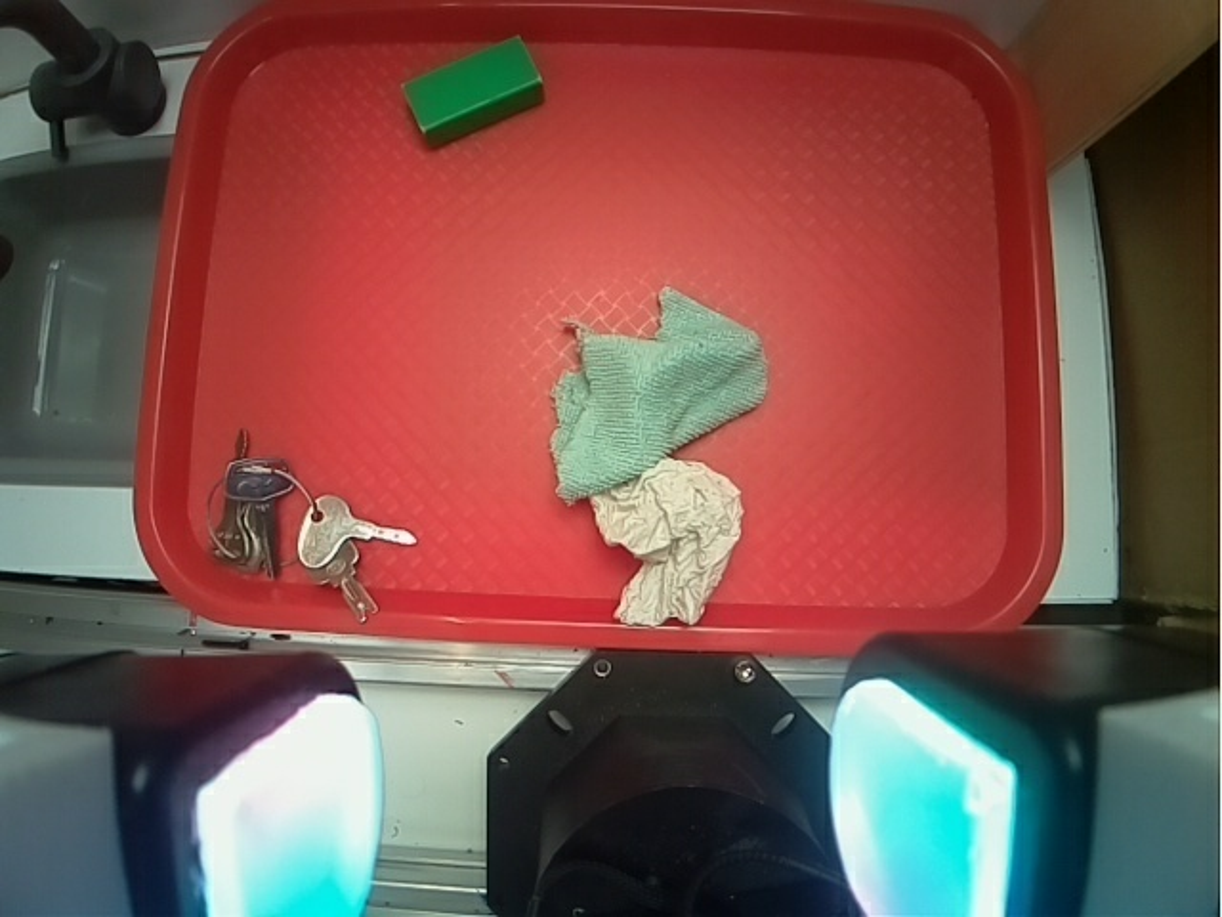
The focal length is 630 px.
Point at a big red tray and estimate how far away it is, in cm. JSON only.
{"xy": [993, 287], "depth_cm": 30.6}
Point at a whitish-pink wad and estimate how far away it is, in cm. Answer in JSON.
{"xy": [667, 533], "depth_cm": 27.7}
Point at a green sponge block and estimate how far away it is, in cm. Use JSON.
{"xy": [472, 88], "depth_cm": 30.3}
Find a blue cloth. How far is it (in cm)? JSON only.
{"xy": [659, 405], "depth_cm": 28.4}
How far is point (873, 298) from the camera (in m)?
0.306
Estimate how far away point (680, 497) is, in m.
0.279
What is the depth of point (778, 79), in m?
0.313
